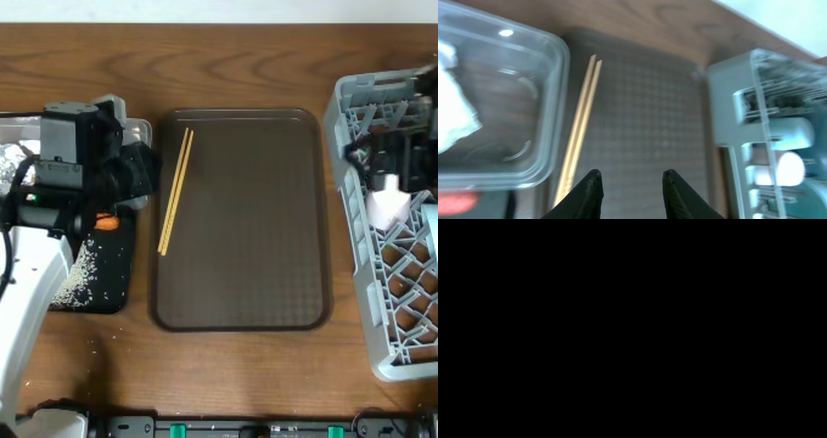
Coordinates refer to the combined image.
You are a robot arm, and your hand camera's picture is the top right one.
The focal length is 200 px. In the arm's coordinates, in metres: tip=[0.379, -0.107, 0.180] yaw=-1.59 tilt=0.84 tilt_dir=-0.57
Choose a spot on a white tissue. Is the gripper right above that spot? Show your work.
White tissue: pixel (453, 109)
Spot straight below the gripper: (560, 164)
Error right in the picture ≈ -0.110 m
Error up in the picture ≈ 0.054 m
Picture right, in the arm's axes = (cos(yaw), sin(yaw)) = (cos(-1.59), sin(-1.59)) = (-0.019, -1.000)
Picture up, in the arm's axes = (-sin(yaw), cos(yaw)) = (1.000, -0.019)
Move = error right × picture right + error up × picture up = -0.110 × (-0.019, -1.000) + 0.054 × (1.000, -0.019) = (0.056, 0.109) m
Target = tip + move = (0.379, -0.107) + (0.056, 0.109) = (0.435, 0.002) m
Distance to move = √(0.056² + 0.109²) = 0.123 m
Lined up (within 0.02 m)? 0.123 ≥ 0.02, so no
